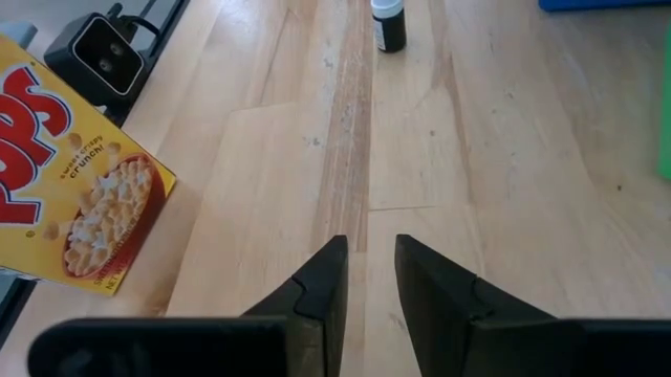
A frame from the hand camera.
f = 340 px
Q: Order the surface at (29, 226) and the surface at (128, 168) by distance to the camera: which is closest?
Options: the surface at (128, 168) | the surface at (29, 226)
A: the surface at (29, 226)
Q: How far are the cereal box near (73, 189) and the surface at (567, 196) from each other?
Options: 209 mm | 372 mm
A: 209 mm
Q: Does the camera see the surface at (237, 182) at a greater distance than the cereal box near (73, 189)?
Options: No | Yes
A: Yes
